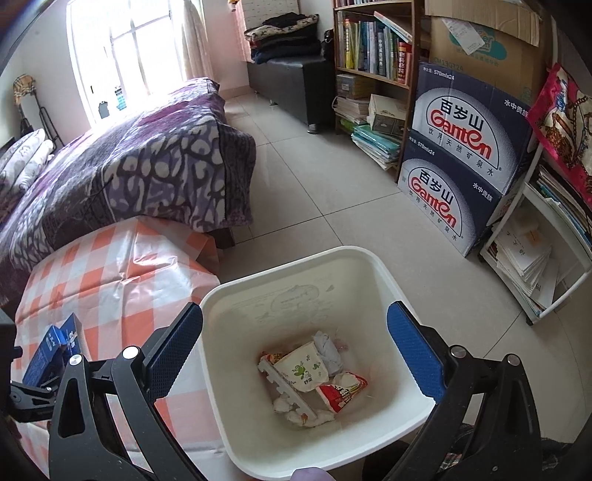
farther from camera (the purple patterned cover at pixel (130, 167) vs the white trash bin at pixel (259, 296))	the purple patterned cover
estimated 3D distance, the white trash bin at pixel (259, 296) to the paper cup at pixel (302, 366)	7 in
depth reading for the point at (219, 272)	23 in
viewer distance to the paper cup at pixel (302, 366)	14 in
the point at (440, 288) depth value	20 in
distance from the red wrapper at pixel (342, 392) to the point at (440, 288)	15 in
